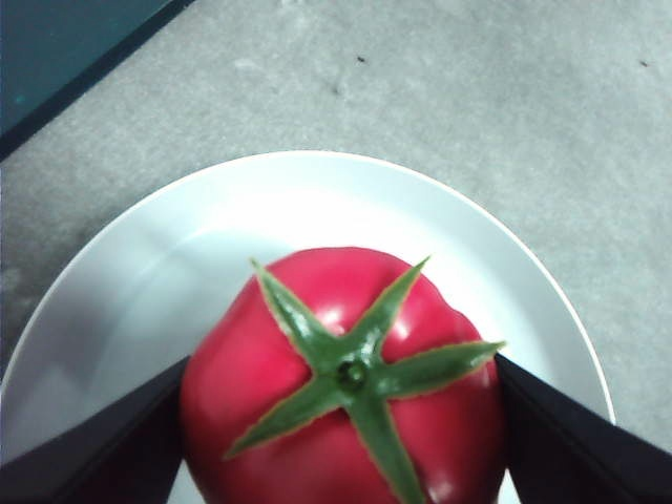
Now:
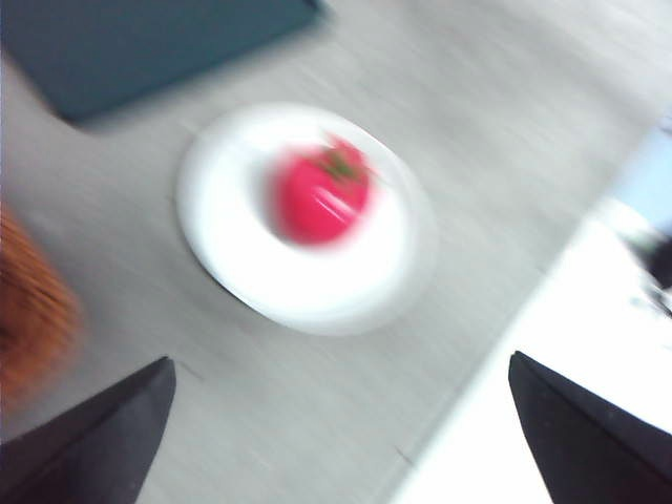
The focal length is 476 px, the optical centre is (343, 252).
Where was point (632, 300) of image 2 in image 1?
out of view
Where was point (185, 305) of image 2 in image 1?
out of view
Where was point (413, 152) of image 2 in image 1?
[493, 166]
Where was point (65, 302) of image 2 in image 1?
out of view
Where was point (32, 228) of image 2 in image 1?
out of view
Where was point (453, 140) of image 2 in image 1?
[556, 114]
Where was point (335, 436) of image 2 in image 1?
out of view
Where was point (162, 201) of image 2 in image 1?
out of view
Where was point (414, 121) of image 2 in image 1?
[474, 100]
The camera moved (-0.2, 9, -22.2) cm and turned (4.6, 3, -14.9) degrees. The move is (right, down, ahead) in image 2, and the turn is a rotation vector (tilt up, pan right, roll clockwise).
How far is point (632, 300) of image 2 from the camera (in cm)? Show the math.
In image 1: out of view, so can't triangulate
Depth ≈ 46.9 cm
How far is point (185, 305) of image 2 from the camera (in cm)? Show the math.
In image 1: out of view, so can't triangulate
Depth ≈ 32.2 cm
